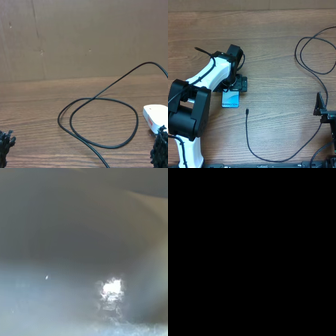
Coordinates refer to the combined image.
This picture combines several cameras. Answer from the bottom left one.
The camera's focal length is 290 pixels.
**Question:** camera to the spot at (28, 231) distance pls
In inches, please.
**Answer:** Looks like 3 inches.

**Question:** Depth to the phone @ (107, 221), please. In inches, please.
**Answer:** Close to 3 inches.

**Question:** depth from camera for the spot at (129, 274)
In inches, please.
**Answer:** Maybe 3 inches.

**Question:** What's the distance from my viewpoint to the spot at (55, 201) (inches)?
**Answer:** I'd say 3 inches.

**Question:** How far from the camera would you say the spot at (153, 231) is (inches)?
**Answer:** Looks like 3 inches.

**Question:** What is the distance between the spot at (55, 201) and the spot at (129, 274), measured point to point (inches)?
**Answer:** They're about 1 inch apart.

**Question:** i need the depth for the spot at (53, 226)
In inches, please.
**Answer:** Roughly 3 inches.

